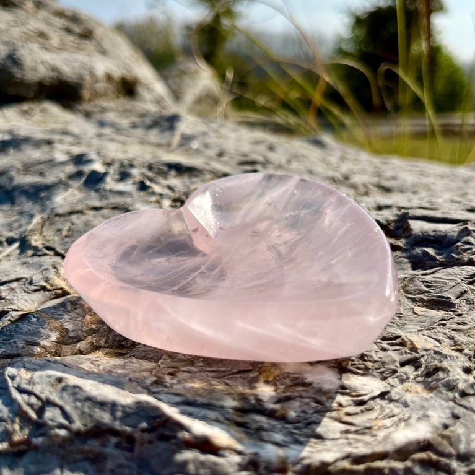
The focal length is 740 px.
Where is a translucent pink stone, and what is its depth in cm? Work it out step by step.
Location: (243, 272)
Edge pixels: (64, 267), (394, 275)
Size in the image = √((394 - 64)² + (275 - 267)²) = 330 px
Physical size ≈ 7.0 cm
Distance = focal length · physical size / size in the image = 740 · 7.0 / 330 = 15.7 cm
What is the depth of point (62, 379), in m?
0.151
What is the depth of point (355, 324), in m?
0.150
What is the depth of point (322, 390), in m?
0.152
